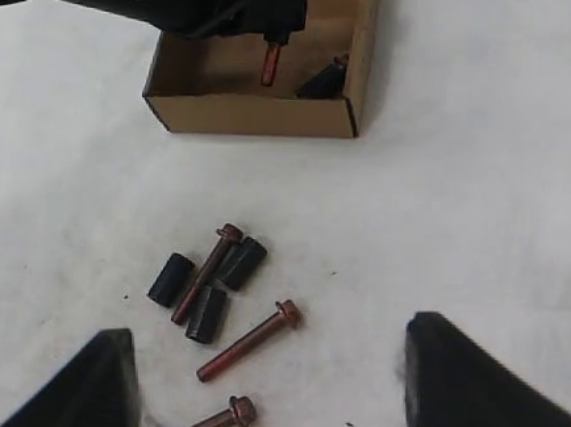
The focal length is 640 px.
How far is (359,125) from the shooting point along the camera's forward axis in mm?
452

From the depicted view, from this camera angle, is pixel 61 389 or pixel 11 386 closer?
pixel 61 389

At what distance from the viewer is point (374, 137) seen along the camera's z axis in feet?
1.48

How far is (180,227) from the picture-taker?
452 mm

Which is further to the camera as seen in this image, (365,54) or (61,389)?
(365,54)

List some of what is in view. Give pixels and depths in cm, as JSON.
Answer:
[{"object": "box", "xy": [232, 114], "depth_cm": 45.3}]

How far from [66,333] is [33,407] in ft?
1.20

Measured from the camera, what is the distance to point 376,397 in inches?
14.80

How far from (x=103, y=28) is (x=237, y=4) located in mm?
218

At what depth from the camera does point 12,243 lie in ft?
1.56

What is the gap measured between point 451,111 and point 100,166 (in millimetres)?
264

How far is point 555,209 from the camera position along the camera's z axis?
0.40 metres

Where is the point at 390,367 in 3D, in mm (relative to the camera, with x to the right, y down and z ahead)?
(61, 89, 381)

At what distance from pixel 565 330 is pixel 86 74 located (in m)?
0.41

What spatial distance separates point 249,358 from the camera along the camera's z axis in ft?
1.32

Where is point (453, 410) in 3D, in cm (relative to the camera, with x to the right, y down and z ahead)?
(2.5, 3.0, 10.1)

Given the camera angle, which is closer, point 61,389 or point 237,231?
point 61,389

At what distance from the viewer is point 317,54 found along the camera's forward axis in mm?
485
